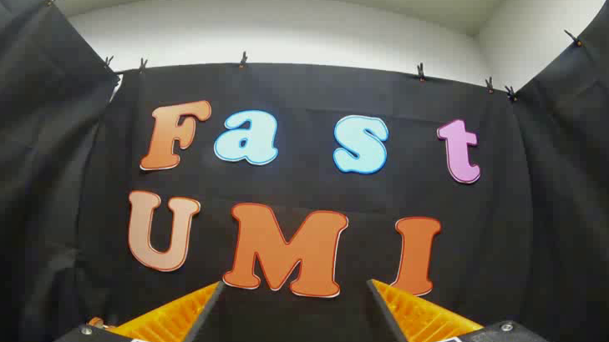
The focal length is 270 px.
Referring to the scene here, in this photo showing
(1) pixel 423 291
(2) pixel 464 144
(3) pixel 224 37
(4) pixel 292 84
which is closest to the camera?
(1) pixel 423 291

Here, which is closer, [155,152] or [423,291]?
[423,291]

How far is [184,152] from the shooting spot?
891 millimetres

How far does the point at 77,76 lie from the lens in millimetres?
821

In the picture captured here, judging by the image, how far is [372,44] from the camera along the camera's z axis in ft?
5.78

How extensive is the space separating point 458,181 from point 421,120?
28.0 cm

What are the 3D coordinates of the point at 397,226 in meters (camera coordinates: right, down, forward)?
(0.278, 0.191, 0.774)

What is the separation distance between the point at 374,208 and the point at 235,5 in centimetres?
208.7

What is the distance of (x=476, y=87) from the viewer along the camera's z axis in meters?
0.99

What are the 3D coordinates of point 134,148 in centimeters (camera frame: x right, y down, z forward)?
(-65.5, -9.9, 90.6)

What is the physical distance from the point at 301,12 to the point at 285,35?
0.35m

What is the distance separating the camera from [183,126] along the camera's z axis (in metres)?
0.93

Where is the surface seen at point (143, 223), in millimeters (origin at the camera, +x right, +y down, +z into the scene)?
(-544, 202, 797)

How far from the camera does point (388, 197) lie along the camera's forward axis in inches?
31.75

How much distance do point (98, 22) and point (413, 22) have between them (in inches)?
114.47

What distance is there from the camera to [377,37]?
1.79 meters

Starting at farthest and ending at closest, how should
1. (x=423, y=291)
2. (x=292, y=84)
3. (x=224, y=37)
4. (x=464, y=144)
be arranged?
1. (x=224, y=37)
2. (x=292, y=84)
3. (x=464, y=144)
4. (x=423, y=291)

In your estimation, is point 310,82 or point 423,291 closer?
point 423,291

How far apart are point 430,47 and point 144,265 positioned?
2420mm

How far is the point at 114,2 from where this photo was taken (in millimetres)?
1683

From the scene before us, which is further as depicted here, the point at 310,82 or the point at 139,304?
the point at 310,82

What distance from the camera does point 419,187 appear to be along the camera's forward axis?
2.672 feet

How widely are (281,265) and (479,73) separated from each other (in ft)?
7.37
